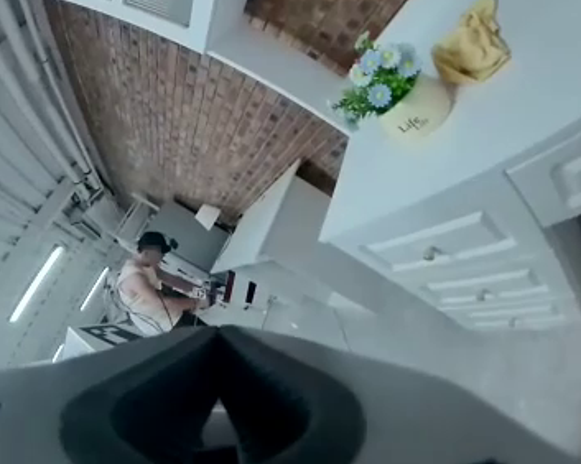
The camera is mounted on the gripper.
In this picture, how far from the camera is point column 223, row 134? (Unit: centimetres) approximately 135.7 cm
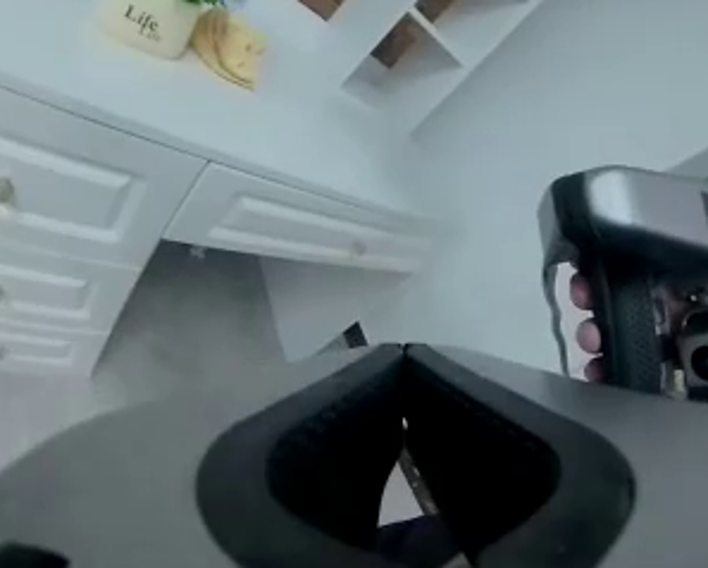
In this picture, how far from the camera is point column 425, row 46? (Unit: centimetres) approximately 86.2 cm
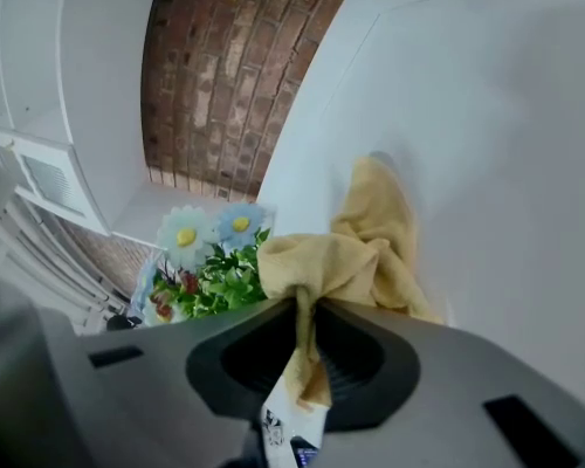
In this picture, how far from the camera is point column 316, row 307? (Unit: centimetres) approximately 10.3 cm
